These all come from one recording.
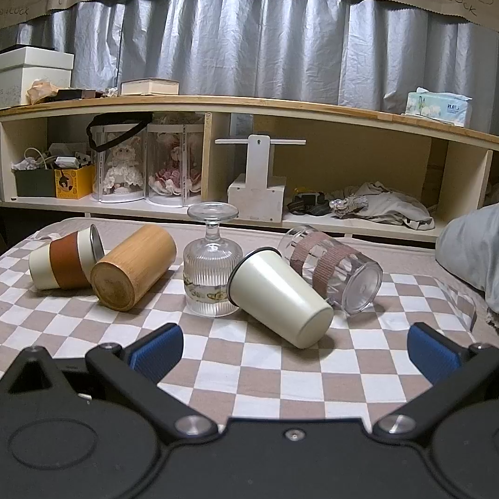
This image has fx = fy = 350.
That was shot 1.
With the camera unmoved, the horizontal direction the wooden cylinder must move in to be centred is right.
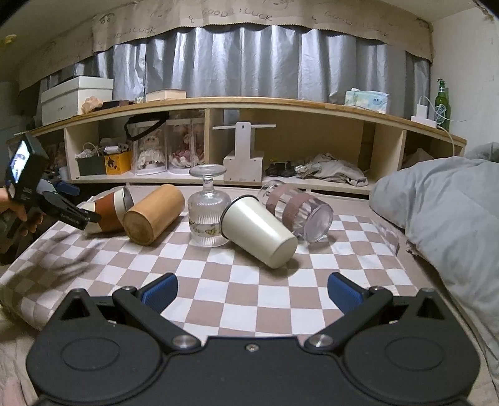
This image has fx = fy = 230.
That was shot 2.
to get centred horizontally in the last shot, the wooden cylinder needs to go right.
